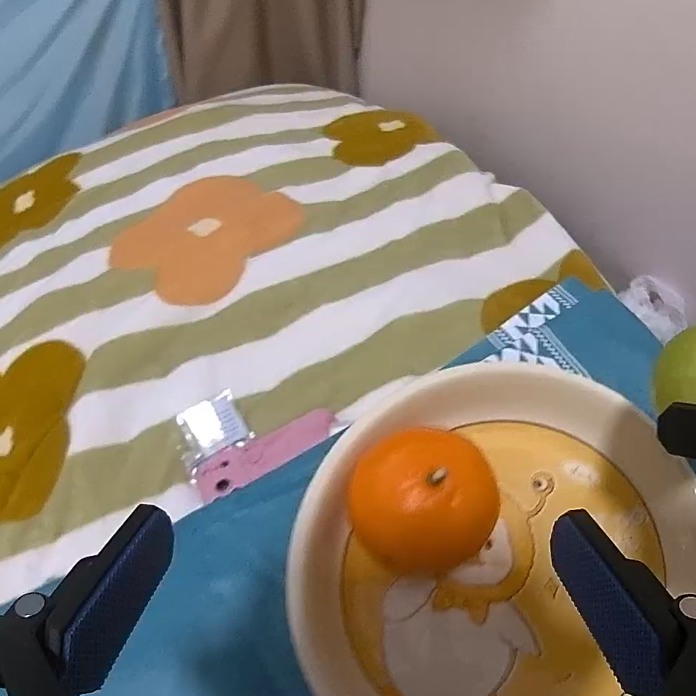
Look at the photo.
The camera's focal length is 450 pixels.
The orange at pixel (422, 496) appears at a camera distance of 15.2 cm.
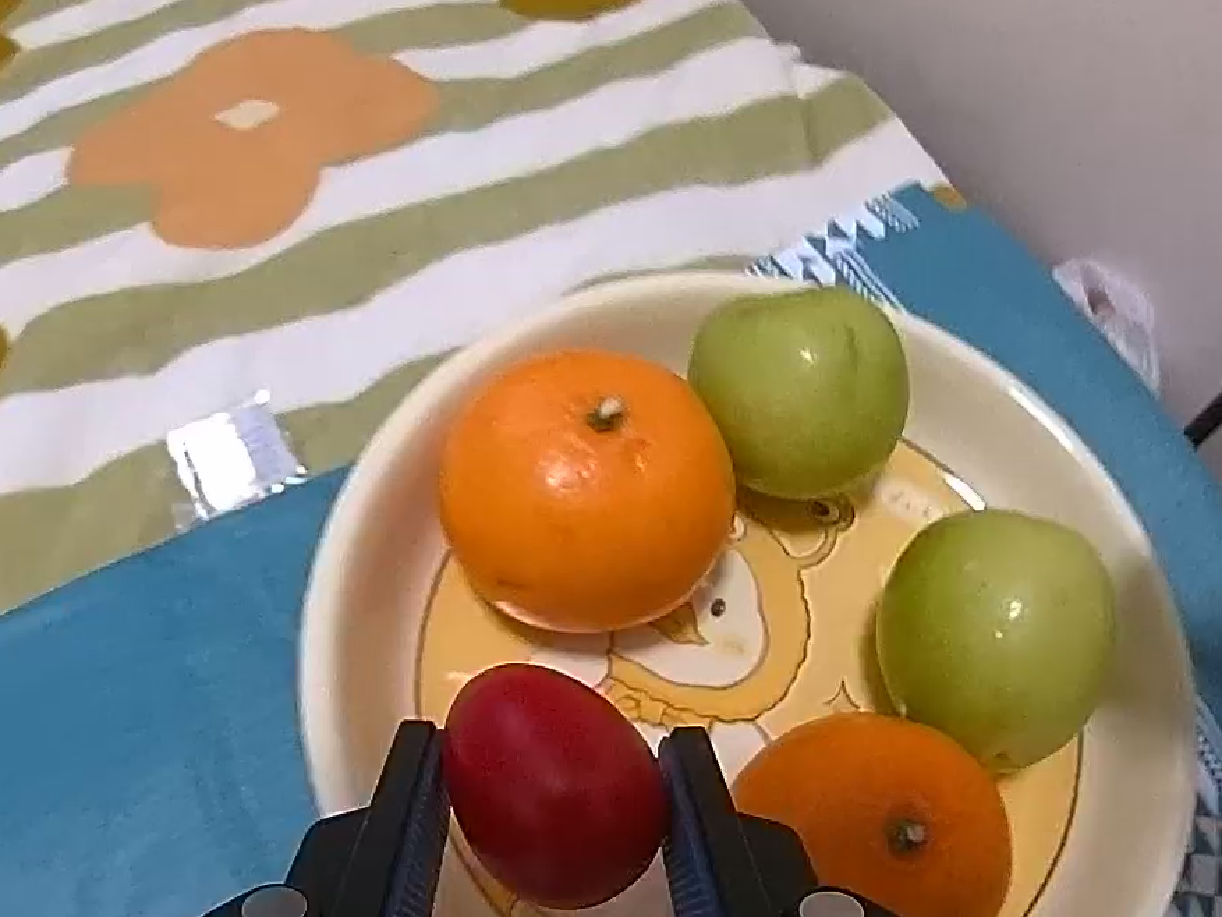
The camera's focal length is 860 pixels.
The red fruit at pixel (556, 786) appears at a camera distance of 10.0 cm.
